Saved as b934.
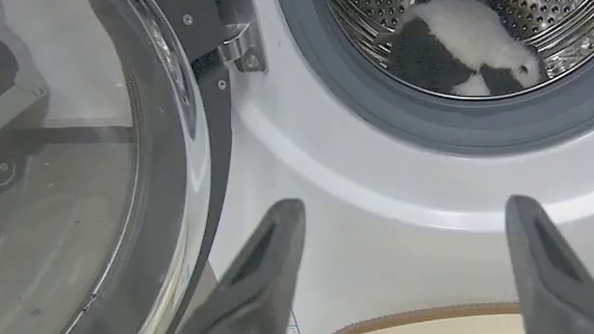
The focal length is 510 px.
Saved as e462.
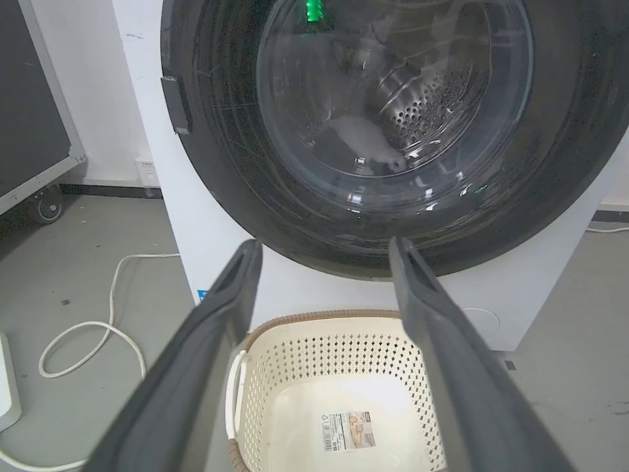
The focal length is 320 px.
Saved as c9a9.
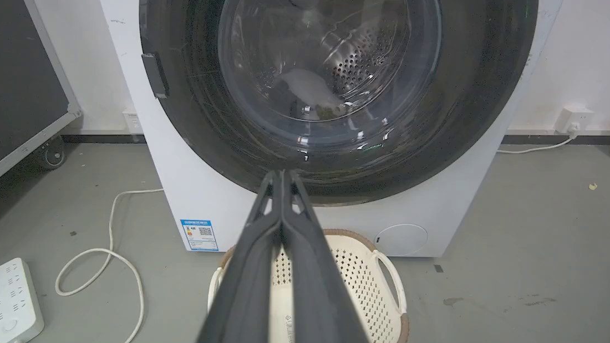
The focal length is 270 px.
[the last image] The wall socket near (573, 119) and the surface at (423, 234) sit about 909 millimeters from each other.
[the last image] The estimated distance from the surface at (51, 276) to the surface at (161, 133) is 534 millimeters.
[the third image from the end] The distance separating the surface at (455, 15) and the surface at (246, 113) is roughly 301 millimeters.
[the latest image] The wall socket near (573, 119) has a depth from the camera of 1017 millimeters.
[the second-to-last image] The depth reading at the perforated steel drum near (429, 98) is 389 millimeters.
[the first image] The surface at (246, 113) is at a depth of 483 millimeters.
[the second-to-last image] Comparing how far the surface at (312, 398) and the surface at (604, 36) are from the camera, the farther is the surface at (312, 398).
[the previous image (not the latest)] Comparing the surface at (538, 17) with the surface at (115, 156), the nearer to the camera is the surface at (538, 17).
